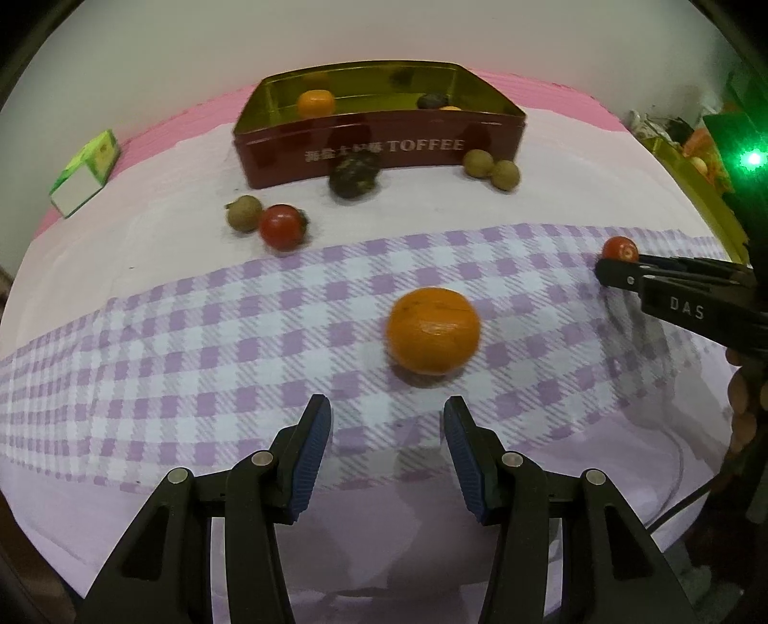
**In a nearest-first ordering of the orange mandarin at (433, 330) and the dark wrinkled fruit at (354, 177) by distance from the camera, would placing the dark wrinkled fruit at (354, 177) second be wrong or correct?**
correct

**If a robot cleared objects in order of distance from the camera, farthest first, would the orange mandarin at (433, 330) be cleared before the dark wrinkled fruit at (354, 177)?**
no

